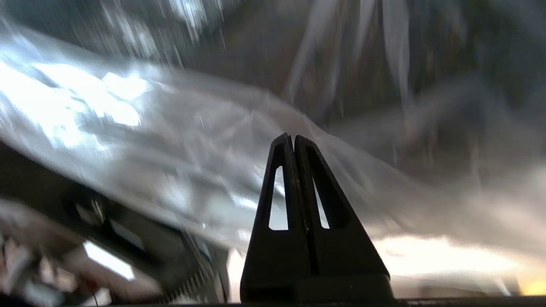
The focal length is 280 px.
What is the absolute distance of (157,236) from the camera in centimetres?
33.3

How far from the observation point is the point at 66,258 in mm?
317

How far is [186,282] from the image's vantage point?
0.305 metres

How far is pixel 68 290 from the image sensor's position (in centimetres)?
47.0

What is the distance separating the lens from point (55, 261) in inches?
13.04

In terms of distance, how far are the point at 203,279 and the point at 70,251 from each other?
15.1 cm

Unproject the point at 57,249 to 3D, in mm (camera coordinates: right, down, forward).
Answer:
(-242, 108, 306)

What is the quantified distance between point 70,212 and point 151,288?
0.125 metres

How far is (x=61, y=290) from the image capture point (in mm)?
474

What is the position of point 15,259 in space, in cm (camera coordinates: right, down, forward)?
(-43.0, 17.6, 45.7)

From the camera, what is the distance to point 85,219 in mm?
289

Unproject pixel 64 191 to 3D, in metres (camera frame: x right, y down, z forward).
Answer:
(-0.219, 0.039, 0.286)

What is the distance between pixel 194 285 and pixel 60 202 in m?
0.165

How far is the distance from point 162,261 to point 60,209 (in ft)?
0.399

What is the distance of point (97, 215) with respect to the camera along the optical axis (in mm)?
297

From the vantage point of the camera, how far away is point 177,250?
0.343 metres
